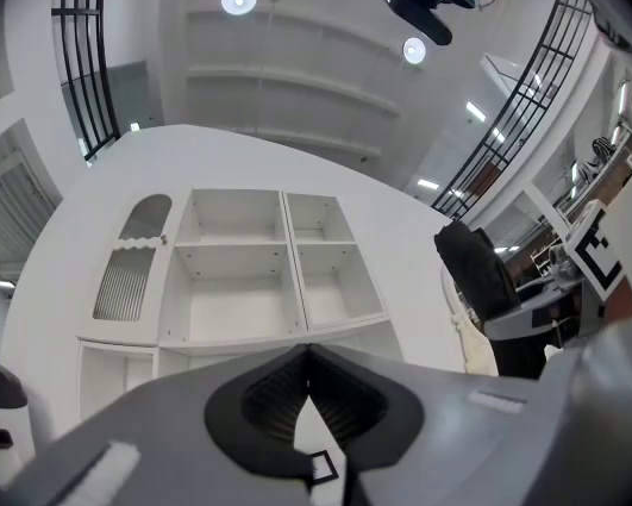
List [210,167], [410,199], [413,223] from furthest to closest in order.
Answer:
[410,199] → [413,223] → [210,167]

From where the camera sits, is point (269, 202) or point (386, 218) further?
point (386, 218)

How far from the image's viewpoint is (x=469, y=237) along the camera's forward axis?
0.177 meters

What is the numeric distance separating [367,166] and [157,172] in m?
5.715

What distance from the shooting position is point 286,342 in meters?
0.478

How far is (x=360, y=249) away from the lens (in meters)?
0.707

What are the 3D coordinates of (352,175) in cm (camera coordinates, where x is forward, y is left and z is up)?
(168.4, -36.5, 76.4)

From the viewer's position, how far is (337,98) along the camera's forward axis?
3789mm

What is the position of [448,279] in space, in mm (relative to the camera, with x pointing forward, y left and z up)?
(1089, -920, -177)

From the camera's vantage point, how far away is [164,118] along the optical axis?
2380 mm

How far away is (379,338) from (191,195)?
94.7cm

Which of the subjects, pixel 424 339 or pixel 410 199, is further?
pixel 410 199

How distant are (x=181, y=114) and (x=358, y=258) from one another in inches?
200.35

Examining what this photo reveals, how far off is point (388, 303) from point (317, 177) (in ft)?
3.652

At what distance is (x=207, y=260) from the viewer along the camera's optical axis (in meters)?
0.594

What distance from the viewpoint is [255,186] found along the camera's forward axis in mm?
1157

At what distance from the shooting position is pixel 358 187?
1553 millimetres

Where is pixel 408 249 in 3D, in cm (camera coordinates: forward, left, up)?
(122.6, -67.3, 2.8)

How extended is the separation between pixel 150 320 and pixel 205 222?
0.592 meters

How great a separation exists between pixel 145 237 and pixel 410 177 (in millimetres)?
6925

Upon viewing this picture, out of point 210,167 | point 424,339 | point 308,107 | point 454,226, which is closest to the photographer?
point 454,226

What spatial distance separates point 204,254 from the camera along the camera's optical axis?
564 mm
